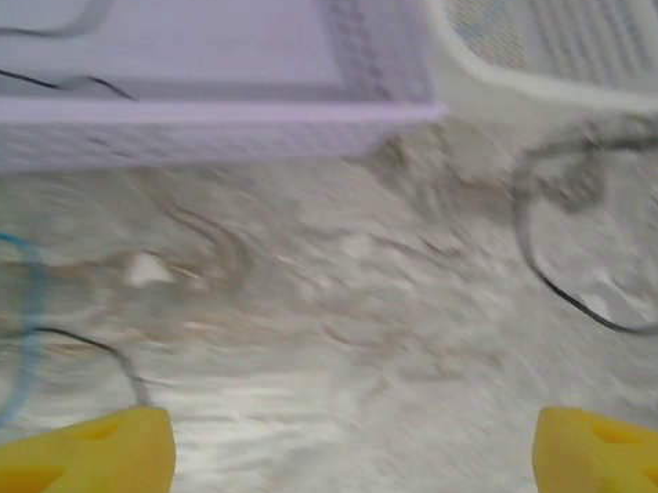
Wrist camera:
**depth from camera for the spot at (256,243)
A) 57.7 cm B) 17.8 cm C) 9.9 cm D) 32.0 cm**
D

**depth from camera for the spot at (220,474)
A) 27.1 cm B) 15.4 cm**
A

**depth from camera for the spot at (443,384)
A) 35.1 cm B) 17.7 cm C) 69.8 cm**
A

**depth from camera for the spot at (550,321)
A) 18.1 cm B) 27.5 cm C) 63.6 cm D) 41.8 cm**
D

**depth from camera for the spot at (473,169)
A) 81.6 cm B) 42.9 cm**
B

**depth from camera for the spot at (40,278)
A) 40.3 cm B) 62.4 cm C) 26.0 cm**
C

